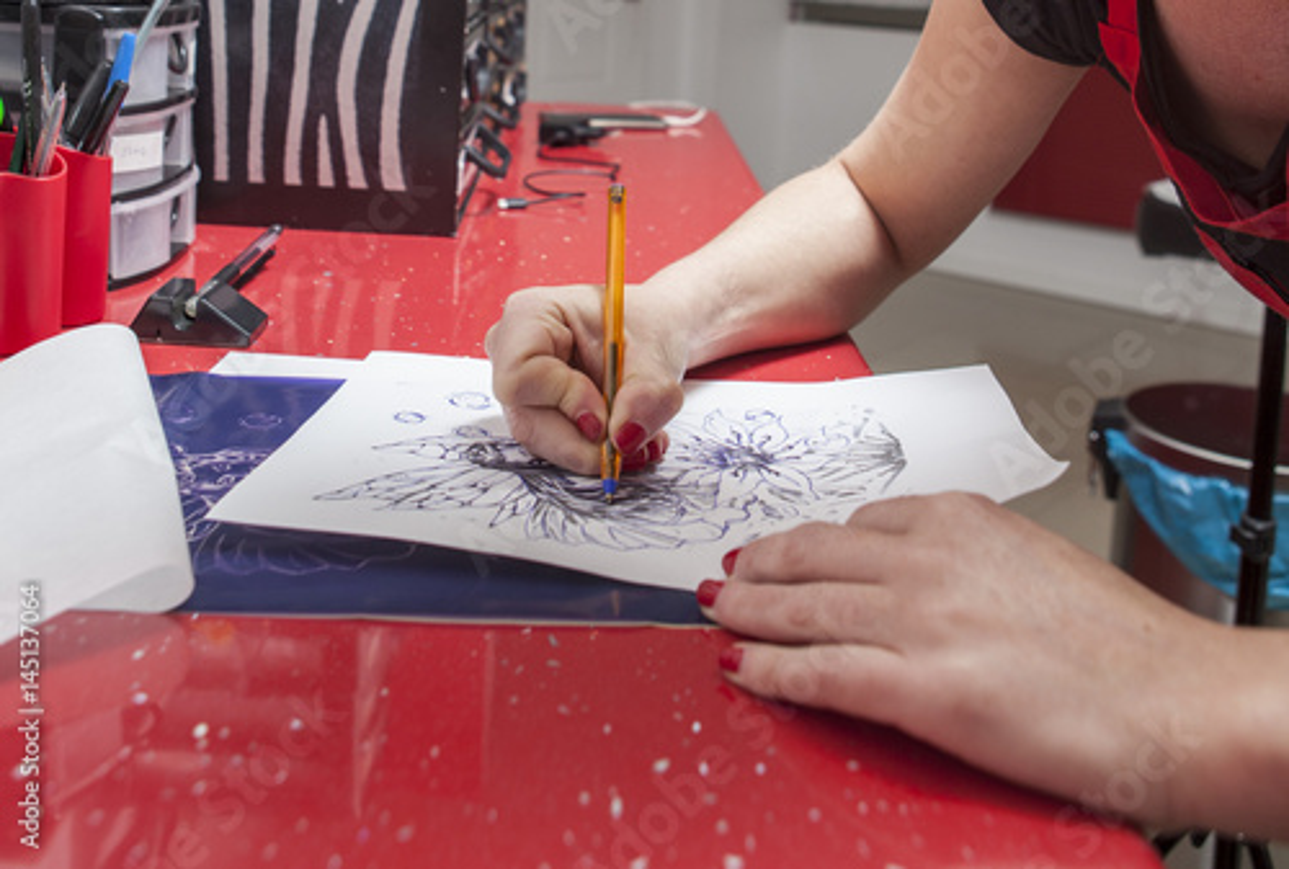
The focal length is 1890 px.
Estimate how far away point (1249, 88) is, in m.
0.818
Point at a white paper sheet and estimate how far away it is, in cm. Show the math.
Position in the image: (658, 517)
Opposite edges: (210, 517), (1045, 455)
Size in the image = sqrt((1045 - 210)^2 + (517 - 455)^2) = 837 px
Physical size ≈ 33.0 cm
Depth = focal length * physical size / size in the image = 1890 * 33.0 / 837 = 74.5 cm
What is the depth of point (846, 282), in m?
0.966
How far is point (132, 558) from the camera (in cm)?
62.6
